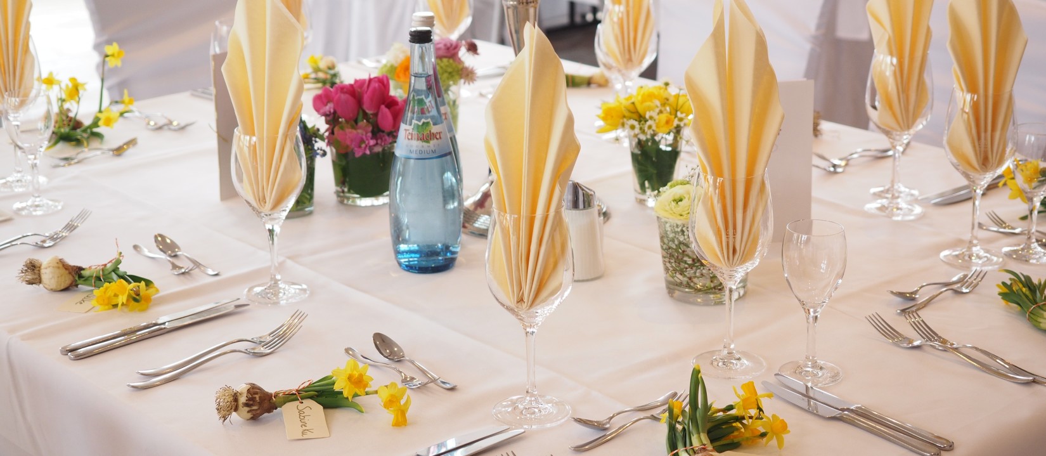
* **width of the wine glass at (530, 297) in scene:** 0.06 m.
* **longest side of the wine glass at (530, 297):** 0.18 m.
* **length of the water goblet at (814, 286):** 0.15 m.
* **the daffodil bunch at (315, 391) distance to camera:** 1.35 m.
* **the daffodil bunch at (315, 391) end-to-end length:** 0.17 m.
